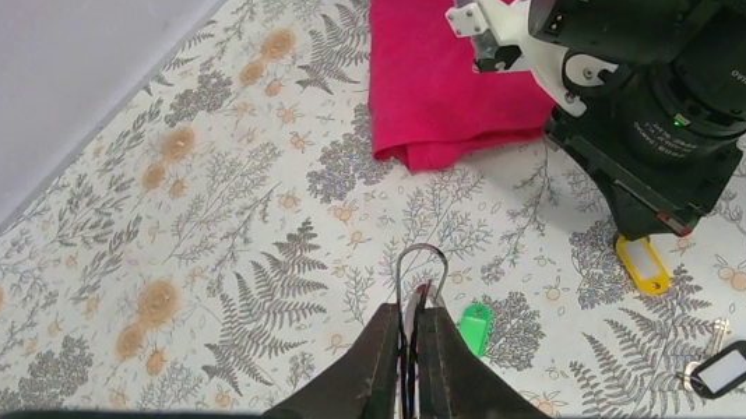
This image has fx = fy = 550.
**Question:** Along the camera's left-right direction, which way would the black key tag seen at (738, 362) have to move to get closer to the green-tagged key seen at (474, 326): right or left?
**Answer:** left

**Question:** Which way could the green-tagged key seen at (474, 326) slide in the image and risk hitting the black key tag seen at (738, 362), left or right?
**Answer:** right

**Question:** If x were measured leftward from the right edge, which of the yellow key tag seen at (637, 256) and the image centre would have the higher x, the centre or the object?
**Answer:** the centre

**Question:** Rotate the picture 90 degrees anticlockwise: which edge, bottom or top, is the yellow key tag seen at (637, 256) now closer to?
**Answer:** top

